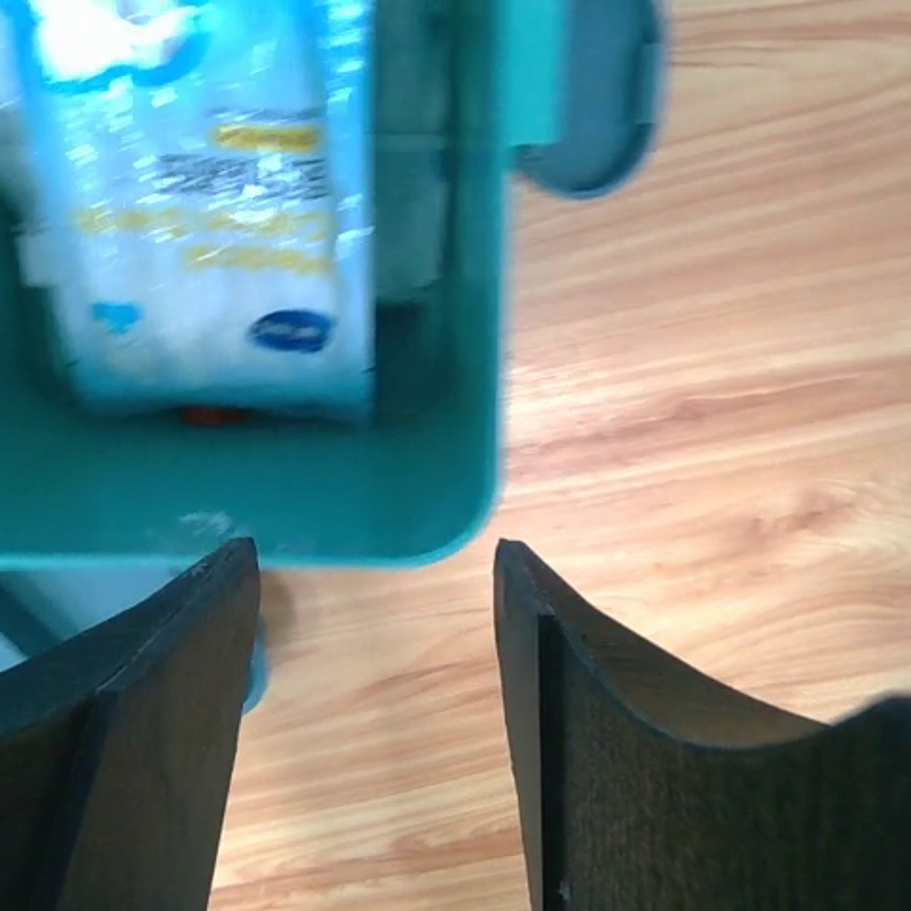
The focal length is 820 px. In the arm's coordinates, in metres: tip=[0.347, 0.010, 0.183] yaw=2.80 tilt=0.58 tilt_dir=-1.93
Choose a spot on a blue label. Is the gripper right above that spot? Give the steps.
Blue label: at (293, 331)
Spot straight below the gripper: (387, 386)
Offset right in the picture ≈ -0.026 m
Offset up in the picture ≈ 0.027 m
Picture right, in the arm's axes = (cos(yaw), sin(yaw)) = (cos(2.80), sin(2.80)) = (-0.942, 0.335)
Picture up, in the arm's axes = (-sin(yaw), cos(yaw)) = (-0.335, -0.942)
Move = offset right · picture right + offset up · picture up = -0.026 · (-0.942, 0.335) + 0.027 · (-0.335, -0.942) = (0.015, -0.034) m
New position = tip + move = (0.347, 0.010) + (0.015, -0.034) = (0.362, -0.024) m
Length of the move = √(0.015² + (-0.034)²) = 0.037 m
Lined up (within 0.02 m)? 0.037 ≥ 0.02, so no
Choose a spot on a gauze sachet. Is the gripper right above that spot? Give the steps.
Gauze sachet: at (192, 105)
Spot straight below the gripper: (387, 386)
Offset right in the picture ≈ -0.045 m
Offset up in the picture ≈ 0.086 m
Picture right, in the arm's axes = (cos(yaw), sin(yaw)) = (cos(2.80), sin(2.80)) = (-0.942, 0.335)
Picture up, in the arm's axes = (-sin(yaw), cos(yaw)) = (-0.335, -0.942)
Move = offset right · picture right + offset up · picture up = -0.045 · (-0.942, 0.335) + 0.086 · (-0.335, -0.942) = (0.014, -0.096) m
New position = tip + move = (0.347, 0.010) + (0.014, -0.096) = (0.361, -0.086) m
Length of the move = √(0.014² + (-0.096)²) = 0.097 m
Lined up (within 0.02 m)? 0.097 ≥ 0.02, so no
